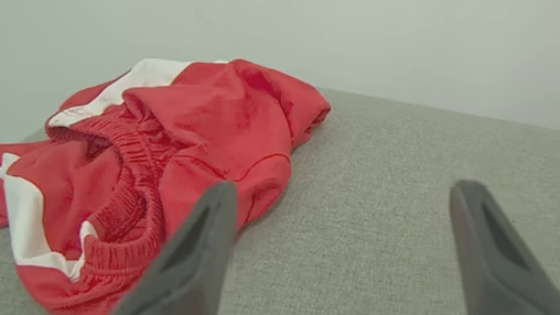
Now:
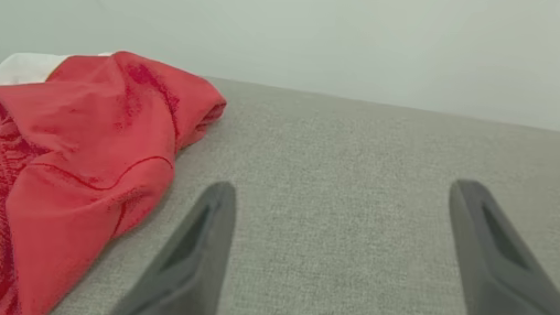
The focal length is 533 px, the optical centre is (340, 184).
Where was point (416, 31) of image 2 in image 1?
[501, 44]
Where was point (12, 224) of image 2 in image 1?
[165, 206]
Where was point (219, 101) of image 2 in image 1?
[325, 107]
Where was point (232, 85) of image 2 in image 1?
[332, 92]
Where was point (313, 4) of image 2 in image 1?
[402, 18]
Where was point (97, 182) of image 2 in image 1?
[228, 174]
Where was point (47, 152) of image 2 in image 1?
[190, 146]
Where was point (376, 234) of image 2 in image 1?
hidden
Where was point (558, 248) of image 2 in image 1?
out of view
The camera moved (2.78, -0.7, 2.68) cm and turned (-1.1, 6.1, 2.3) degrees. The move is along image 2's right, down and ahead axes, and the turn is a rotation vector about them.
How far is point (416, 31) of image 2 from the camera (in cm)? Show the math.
In image 1: (501, 44)
Lens distortion: small
Without the rotation = (501, 44) rotated by (1.1, -6.1, -2.3) degrees = (436, 32)
Parallax in x = 436 − 416 = 20 px
Pixels from centre = 436 − 340 = 96 px
Depth = (focal length × move right − pixels from centre × move ahead) / parallax = (533 × 2.78 − 96 × 2.68) / 20 = (1481.74 − 257.28) / 20 = 1224.46 / 20 = 61.2 cm
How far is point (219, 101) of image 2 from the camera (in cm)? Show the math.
In image 1: (325, 107)
Lens distortion: small
Without the rotation = (325, 107) rotated by (1.1, -6.1, -2.3) degrees = (264, 98)
Parallax in x = 264 − 219 = 45 px
Pixels from centre = 264 − 340 = -76 px
Depth = (focal length × move right − pixels from centre × move ahead) / parallax = (533 × 2.78 − (-76) × 2.68) / 45 = (1481.74 − (-203.68)) / 45 = 1685.42 / 45 = 37.5 cm
